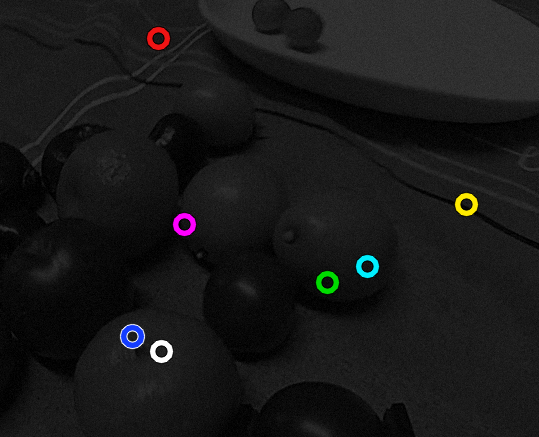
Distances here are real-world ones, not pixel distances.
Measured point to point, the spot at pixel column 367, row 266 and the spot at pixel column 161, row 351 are 66 mm apart.
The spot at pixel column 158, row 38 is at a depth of 323 mm.
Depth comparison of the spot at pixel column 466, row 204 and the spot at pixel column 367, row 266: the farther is the spot at pixel column 466, row 204.
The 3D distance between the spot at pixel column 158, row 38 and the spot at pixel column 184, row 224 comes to 214 mm.
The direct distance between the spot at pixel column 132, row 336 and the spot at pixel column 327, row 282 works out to 61 mm.
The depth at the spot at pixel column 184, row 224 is 161 mm.
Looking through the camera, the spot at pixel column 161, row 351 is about 109 mm away.
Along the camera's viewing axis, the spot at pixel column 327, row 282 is 144 mm out.
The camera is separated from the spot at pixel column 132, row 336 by 112 mm.
